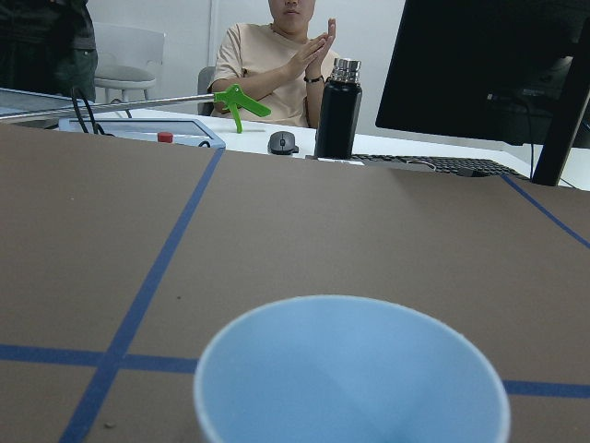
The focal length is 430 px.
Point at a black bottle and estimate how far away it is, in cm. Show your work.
Position in the image: (341, 101)
Edges: (321, 106), (358, 112)
Size in the image = √((358 − 321)² + (112 − 106)²) = 37 px
Physical size ≈ 6.5 cm
Distance = focal length × physical size ÷ size in the image = 430 × 6.5 ÷ 37 = 75.5 cm
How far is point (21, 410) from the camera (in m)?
0.18
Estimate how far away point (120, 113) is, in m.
1.00
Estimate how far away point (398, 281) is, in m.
0.32
